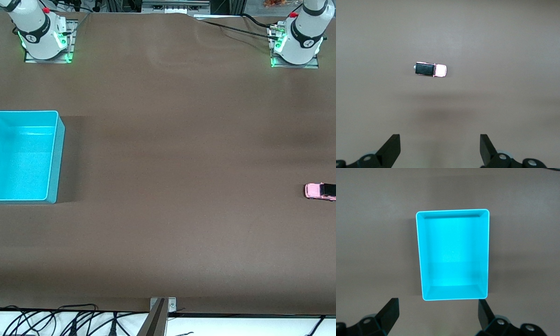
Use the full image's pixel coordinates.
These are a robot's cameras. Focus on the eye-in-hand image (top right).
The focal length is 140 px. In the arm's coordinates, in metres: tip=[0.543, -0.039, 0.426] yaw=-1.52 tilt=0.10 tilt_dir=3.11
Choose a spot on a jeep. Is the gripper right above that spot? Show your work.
Jeep: pixel (430, 69)
Going straight down, the gripper lands at: (447, 81)
Offset right in the picture: about -0.064 m
Offset up in the picture: about 0.055 m
Picture right, in the arm's axes = (cos(yaw), sin(yaw)) = (cos(-1.52), sin(-1.52)) = (0.051, -0.999)
Picture up, in the arm's axes = (-sin(yaw), cos(yaw)) = (0.999, 0.051)
Move = offset right * picture right + offset up * picture up = -0.064 * (0.051, -0.999) + 0.055 * (0.999, 0.051) = (0.052, 0.067) m
Target = tip + move = (0.543, -0.039) + (0.052, 0.067) = (0.595, 0.028) m
Distance to move = sqrt(0.052^2 + 0.067^2) = 0.085 m
Lined up (within 0.02 m)? 0.085 >= 0.02, so no
